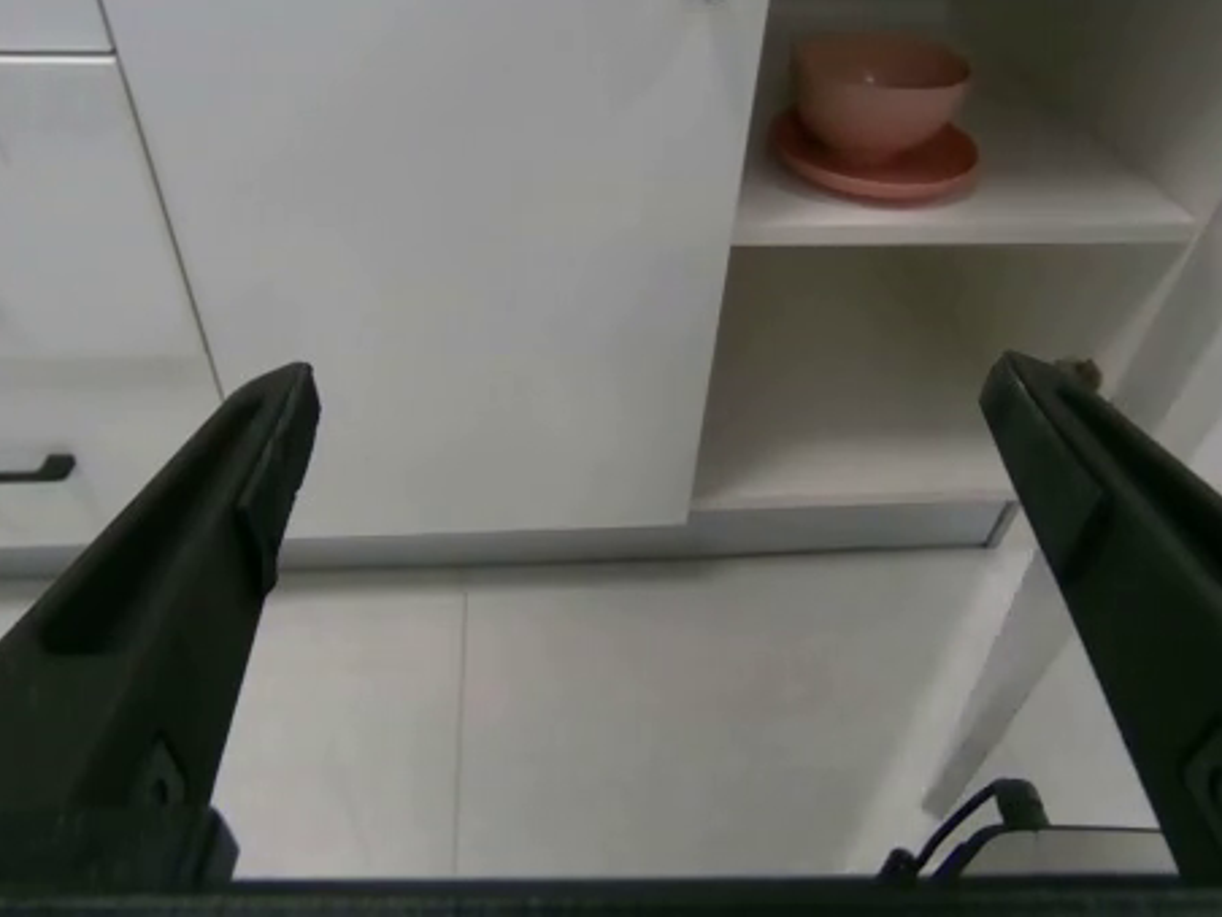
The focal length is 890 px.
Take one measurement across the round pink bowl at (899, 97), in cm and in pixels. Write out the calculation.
Actual size ~ 12.5 cm
Endpoints: (798, 97), (963, 97)
Apparent size = 963 - 798 = 165 px
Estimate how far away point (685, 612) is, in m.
0.885
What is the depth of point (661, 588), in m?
0.904
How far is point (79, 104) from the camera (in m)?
0.539
